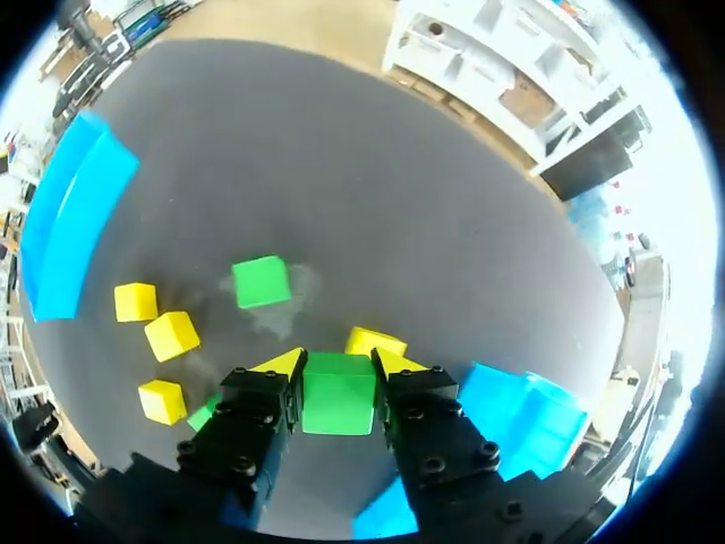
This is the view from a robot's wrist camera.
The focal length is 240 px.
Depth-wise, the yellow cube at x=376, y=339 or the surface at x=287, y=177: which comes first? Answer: the yellow cube at x=376, y=339
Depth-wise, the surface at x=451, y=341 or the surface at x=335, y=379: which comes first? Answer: the surface at x=335, y=379
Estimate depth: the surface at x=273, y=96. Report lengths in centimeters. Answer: roughly 19.2 cm
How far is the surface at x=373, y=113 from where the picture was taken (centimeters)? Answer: roughly 19.6 cm
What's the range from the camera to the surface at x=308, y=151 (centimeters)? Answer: roughly 18.6 cm
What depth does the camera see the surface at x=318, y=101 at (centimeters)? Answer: roughly 19.4 cm
